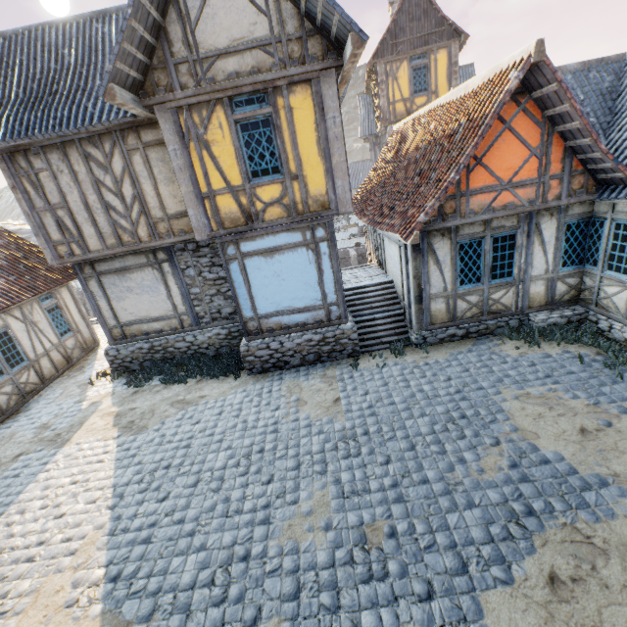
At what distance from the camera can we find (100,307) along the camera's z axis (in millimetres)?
10164

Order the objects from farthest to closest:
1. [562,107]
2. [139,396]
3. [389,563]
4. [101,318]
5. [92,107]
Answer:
[101,318] > [139,396] > [92,107] > [562,107] > [389,563]

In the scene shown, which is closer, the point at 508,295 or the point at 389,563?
the point at 389,563

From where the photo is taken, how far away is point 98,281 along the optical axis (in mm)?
9812

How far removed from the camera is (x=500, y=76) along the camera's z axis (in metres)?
6.21

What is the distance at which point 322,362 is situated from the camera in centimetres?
917

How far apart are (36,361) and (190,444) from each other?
7816mm

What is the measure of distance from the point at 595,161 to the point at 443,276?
12.4 feet

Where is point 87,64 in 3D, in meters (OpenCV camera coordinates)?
(-5.84, -6.45, 8.11)

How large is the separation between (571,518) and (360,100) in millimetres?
25943

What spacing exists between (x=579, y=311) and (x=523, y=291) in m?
1.53

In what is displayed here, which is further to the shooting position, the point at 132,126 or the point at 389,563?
the point at 132,126

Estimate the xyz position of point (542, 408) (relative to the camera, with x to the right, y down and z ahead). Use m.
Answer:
(4.52, 1.87, 6.20)

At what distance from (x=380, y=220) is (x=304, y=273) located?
2.81 m

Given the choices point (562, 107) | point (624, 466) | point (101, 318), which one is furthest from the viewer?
point (101, 318)

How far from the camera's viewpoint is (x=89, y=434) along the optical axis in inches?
317

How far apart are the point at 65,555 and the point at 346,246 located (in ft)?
70.0

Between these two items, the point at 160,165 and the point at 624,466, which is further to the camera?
the point at 160,165

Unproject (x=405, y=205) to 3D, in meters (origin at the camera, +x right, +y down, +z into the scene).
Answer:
(2.38, -2.82, 8.16)

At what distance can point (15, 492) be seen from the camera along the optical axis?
6680 mm

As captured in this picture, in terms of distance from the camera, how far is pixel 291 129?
7.14 meters

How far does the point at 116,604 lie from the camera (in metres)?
4.38

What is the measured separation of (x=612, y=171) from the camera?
6.60 meters
